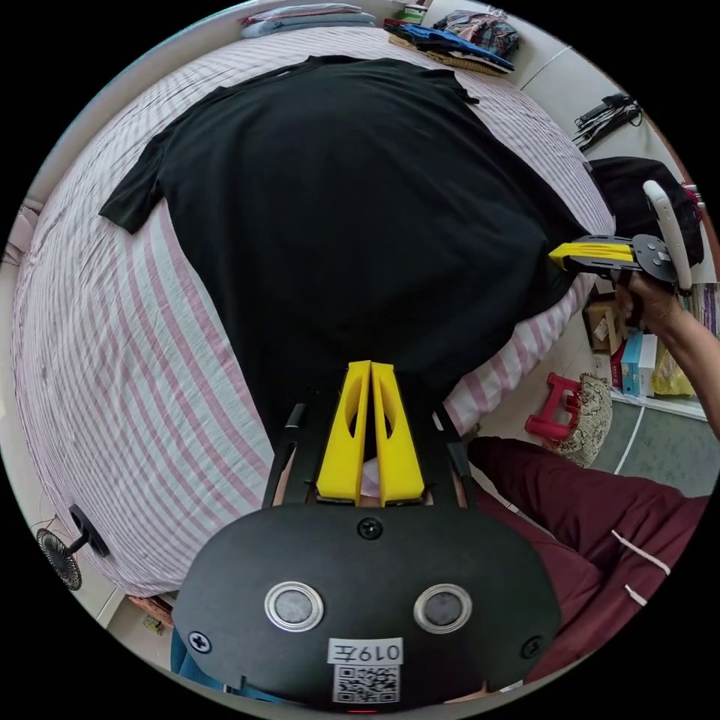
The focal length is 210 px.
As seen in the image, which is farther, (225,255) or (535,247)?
(535,247)

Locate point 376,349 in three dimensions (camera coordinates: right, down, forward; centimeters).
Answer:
(1.3, -1.7, 21.0)

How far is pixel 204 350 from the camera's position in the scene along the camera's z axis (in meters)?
0.197

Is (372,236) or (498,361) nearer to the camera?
(372,236)

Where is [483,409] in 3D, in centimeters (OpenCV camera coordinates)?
(15.0, 5.2, 23.7)

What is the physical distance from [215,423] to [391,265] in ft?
0.851

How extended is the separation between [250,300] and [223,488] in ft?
0.742

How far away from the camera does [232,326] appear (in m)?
0.194

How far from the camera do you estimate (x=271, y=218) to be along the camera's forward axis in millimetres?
184

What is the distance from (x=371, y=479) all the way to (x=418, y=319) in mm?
184

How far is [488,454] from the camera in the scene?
704mm

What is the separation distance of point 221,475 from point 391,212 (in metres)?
0.365

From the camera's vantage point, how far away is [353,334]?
0.207 m

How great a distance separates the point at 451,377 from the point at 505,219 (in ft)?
0.793

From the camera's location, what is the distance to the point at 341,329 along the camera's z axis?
205 millimetres

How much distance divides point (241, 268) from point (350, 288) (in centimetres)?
11.9

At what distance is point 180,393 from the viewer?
0.196 meters

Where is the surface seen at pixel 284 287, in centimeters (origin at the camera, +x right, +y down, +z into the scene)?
(-7.9, -8.0, 19.5)

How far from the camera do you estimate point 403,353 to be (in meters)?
0.212

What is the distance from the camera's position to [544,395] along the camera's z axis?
1.060 m
